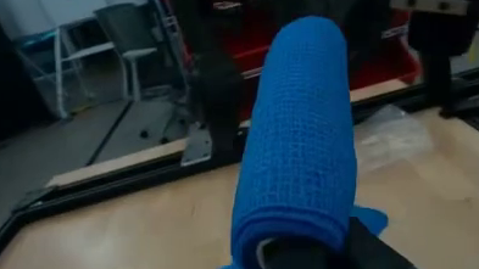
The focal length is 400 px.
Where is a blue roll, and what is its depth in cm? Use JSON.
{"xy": [295, 194], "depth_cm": 9.0}
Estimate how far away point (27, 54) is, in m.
4.191
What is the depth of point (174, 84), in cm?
294.0
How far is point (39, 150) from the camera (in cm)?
346.8
